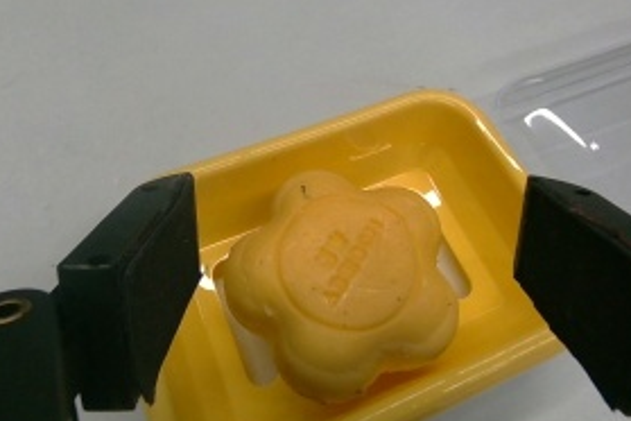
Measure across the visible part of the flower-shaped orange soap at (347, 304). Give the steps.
Real size ~ 5.8 cm
Edge pixels: (297, 178), (376, 378)
Apparent size = sqrt((376 - 297)**2 + (378 - 178)**2) = 215 px
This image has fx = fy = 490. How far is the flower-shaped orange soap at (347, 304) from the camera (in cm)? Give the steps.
Distance from the camera = focal length * real size / apparent size = 490 * 5.8 / 215 = 13.2 cm
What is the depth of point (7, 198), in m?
0.19
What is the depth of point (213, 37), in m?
0.23
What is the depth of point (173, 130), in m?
0.20
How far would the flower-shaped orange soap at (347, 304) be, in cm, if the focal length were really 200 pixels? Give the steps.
Distance from the camera = focal length * real size / apparent size = 200 * 5.8 / 215 = 5.4 cm
